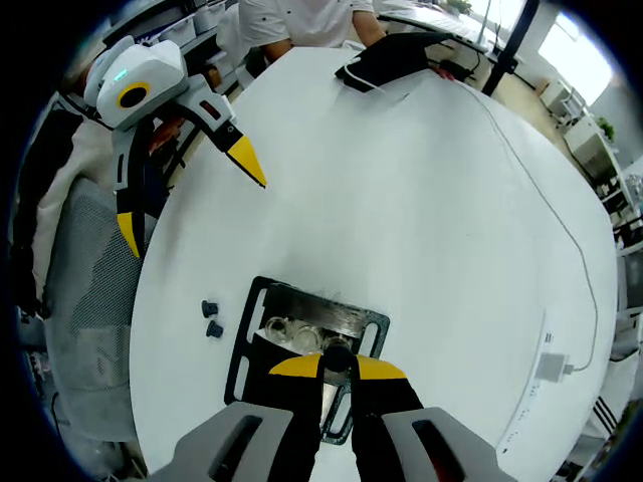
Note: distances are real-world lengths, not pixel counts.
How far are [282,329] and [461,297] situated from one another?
0.183 metres

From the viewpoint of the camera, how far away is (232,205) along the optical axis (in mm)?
223

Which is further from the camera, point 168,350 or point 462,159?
point 462,159

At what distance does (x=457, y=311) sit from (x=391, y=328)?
0.254 feet

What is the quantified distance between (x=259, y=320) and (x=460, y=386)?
231 mm

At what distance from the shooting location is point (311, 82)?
0.279 m

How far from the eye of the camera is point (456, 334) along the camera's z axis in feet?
0.617

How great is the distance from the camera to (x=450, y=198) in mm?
224

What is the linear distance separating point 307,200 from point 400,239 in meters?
0.106

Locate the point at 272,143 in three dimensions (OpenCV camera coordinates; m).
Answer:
(-0.079, -0.145, 0.243)

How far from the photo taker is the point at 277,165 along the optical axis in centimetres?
23.4

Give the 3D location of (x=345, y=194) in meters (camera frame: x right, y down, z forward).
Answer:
(0.013, -0.064, 0.224)

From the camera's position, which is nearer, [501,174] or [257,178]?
[257,178]

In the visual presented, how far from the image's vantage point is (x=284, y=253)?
0.209 m

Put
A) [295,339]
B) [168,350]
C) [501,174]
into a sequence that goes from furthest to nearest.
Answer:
[501,174], [168,350], [295,339]

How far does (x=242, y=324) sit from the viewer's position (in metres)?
0.189

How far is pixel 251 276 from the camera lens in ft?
0.669

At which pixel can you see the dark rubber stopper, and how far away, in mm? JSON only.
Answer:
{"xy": [338, 356], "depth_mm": 118}
